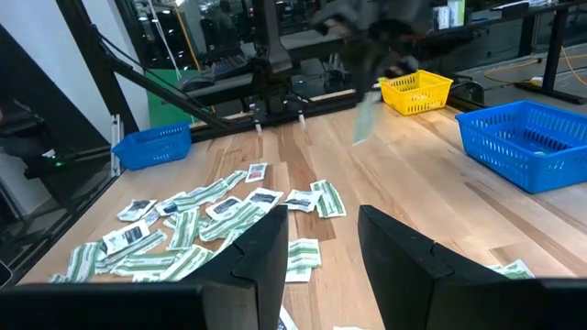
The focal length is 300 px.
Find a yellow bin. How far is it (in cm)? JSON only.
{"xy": [415, 93], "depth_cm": 59.9}
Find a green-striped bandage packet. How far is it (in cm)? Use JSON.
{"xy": [156, 238], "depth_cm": 39.5}
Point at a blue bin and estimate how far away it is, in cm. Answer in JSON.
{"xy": [525, 137], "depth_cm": 43.4}
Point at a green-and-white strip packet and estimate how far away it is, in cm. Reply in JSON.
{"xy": [139, 264], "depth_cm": 35.4}
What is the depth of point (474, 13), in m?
2.441
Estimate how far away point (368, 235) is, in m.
0.093
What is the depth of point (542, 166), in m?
0.307
